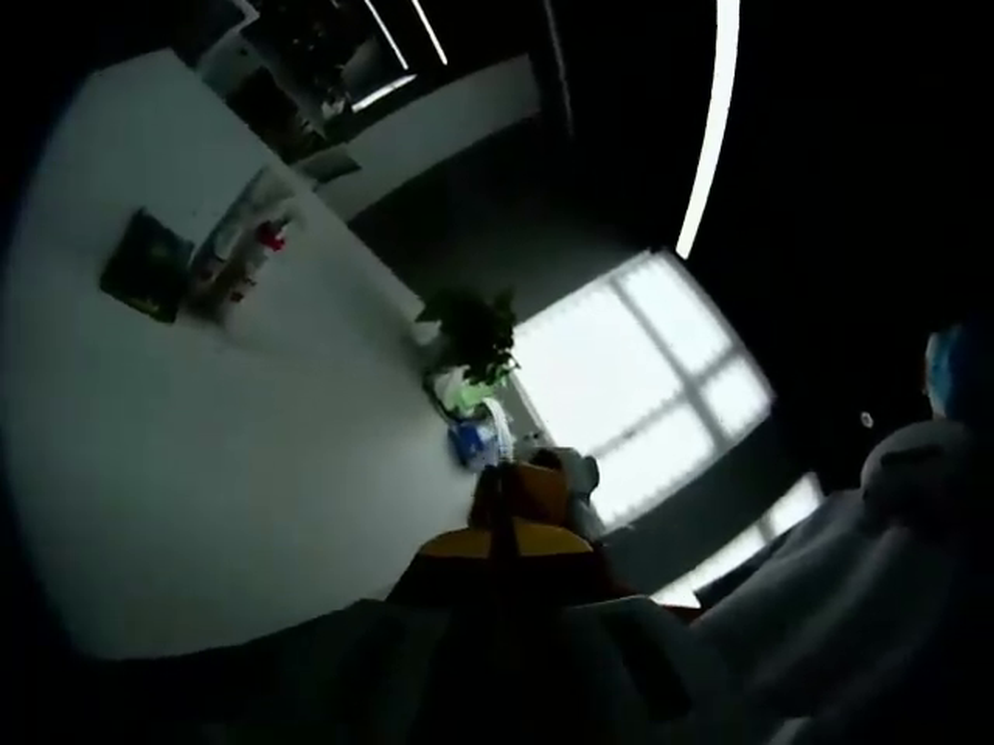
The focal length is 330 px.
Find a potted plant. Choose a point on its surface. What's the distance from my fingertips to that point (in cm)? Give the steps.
Where the fingertips would meet: pixel (496, 499), depth ≈ 12.4 cm
Potted plant: pixel (474, 360), depth ≈ 112.1 cm
Forward = object depth - fingertip depth = 112.1 - 12.4 = 99.7 cm
Right of the fingertips ≈ -9.5 cm
Down from the fingertips ≈ -9.0 cm
Total distance = sqrt(forward^2 + right^2 + down^2) = sqrt(99.7^2 + (-9.5)^2 + (-9.0)^2) = 100.6 cm
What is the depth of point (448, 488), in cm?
71.0
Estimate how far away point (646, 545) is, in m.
2.040
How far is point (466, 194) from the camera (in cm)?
309.1
